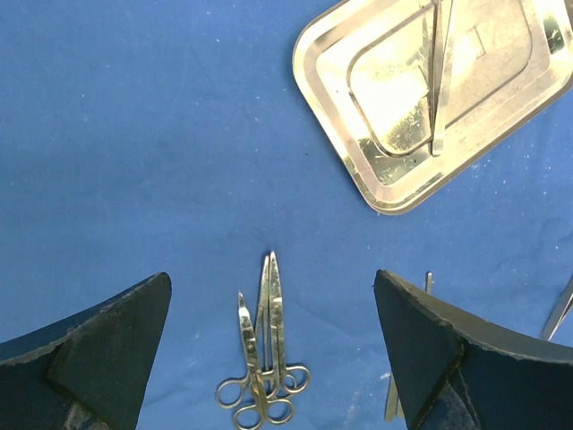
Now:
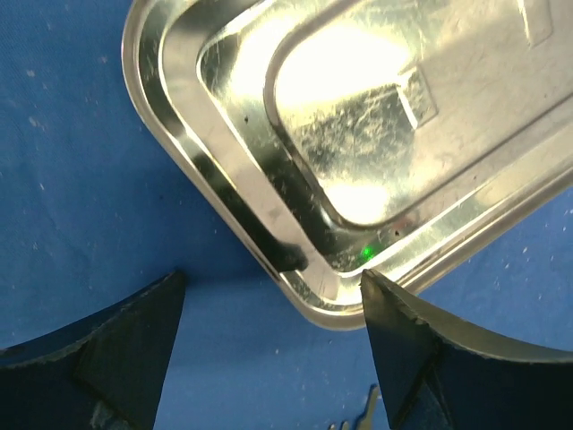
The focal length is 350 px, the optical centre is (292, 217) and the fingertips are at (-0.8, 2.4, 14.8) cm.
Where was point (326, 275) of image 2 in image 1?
[376, 184]
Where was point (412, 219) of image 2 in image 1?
[424, 151]
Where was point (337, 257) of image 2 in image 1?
[382, 174]
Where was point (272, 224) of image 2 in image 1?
[348, 148]
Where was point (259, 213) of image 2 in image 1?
[342, 141]
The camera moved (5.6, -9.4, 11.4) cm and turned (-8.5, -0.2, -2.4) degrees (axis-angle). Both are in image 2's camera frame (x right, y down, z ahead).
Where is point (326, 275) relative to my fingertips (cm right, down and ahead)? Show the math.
Same point in image 1: (376, 184)
Lens distortion: small
Corrected for the turn = (376, 184) rotated by (8.5, 0.2, 2.4) degrees = (382, 134)
Shift in y = 134 - 275 = -141 px
Pixels from centre = 134 - 217 = -83 px
Depth = (focal length * move down - pixels from centre * move ahead) / shift = (350 * (-9.4) - (-83) * 11.4) / (-141) = (-3290 - (-946.2)) / (-141) = -2343.8 / (-141) = 16.6 cm
Right of the camera = (x - centre x) * depth / focal length = (326 - 292) * 16.6 / 350 = 1.6 cm
Down from the camera = (y - centre y) * depth / focal length = (275 - 217) * 16.6 / 350 = 2.8 cm
Offset = (right, down, depth) - fingertips = (1.6, 2.8, 16.6) - (-0.8, 2.4, 14.8) = (2.4, 0.4, 1.8) cm
Would closing now pinch that exact spot? maybe
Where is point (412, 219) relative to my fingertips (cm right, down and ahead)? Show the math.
Same point in image 1: (424, 151)
Lens distortion: small
Corrected for the turn = (424, 151) rotated by (8.5, 0.2, 2.4) degrees = (434, 101)
Shift in y = 101 - 219 = -118 px
Pixels from centre = 101 - 217 = -116 px
Depth = (focal length * move down - pixels from centre * move ahead) / shift = (350 * (-9.4) - (-116) * 11.4) / (-118) = (-3290 - (-1322.4)) / (-118) = -1967.6 / (-118) = 16.7 cm
Right of the camera = (x - centre x) * depth / focal length = (412 - 292) * 16.7 / 350 = 5.7 cm
Down from the camera = (y - centre y) * depth / focal length = (219 - 217) * 16.7 / 350 = 0.1 cm
Offset = (right, down, depth) - fingertips = (5.7, 0.1, 16.7) - (-0.8, 2.4, 14.8) = (6.5, -2.3, 1.9) cm
Would closing now pinch that exact spot? no
